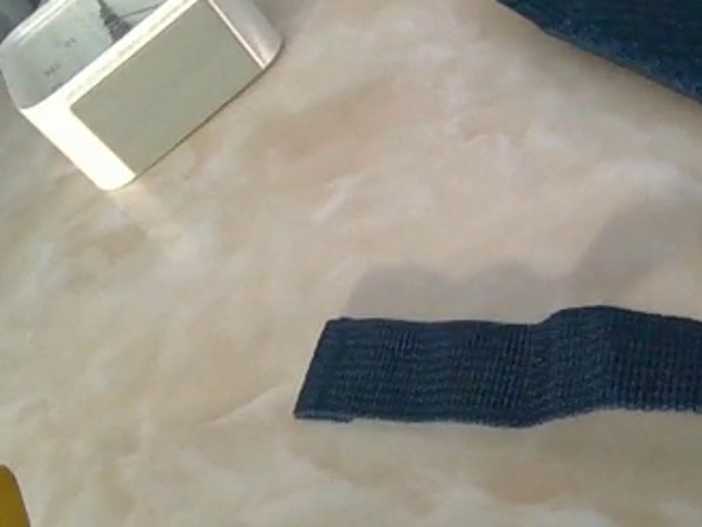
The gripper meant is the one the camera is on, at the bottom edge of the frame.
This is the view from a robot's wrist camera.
Ignoring left-right and up-down, how far ahead of the fingers along the approach axis is the white clock at [139, 54] (inches)?
Still 7.7 inches.

Should the jaws be shifted right to match up with the white clock at [139, 54]? Reply YES or NO.
NO.

